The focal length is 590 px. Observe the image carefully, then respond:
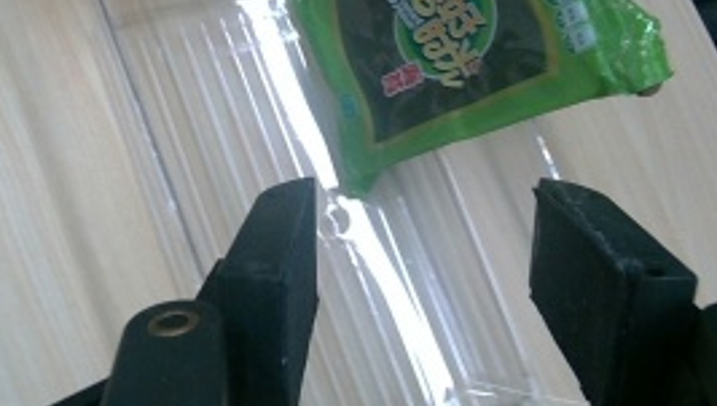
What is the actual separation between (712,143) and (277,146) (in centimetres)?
31.0

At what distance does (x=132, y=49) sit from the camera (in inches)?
10.97

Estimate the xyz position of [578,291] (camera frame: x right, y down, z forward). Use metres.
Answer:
(0.032, 0.013, 0.085)

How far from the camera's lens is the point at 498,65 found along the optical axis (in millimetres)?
235

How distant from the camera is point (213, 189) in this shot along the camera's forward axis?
279mm

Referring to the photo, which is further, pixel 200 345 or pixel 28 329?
pixel 28 329

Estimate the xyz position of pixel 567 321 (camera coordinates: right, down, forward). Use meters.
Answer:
(0.032, 0.018, 0.089)

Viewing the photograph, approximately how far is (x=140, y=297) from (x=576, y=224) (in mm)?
218

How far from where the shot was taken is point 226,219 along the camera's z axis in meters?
0.278

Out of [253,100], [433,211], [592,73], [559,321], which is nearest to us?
[559,321]

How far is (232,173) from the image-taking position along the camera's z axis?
28.3 centimetres

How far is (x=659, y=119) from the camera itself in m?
0.389

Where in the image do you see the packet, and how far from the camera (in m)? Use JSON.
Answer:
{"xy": [471, 20], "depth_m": 0.240}

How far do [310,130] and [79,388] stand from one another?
0.155 meters

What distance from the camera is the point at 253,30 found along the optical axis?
30.1 cm

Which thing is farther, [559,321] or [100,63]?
[100,63]

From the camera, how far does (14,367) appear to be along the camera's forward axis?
23.8 cm

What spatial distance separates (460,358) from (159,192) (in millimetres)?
171
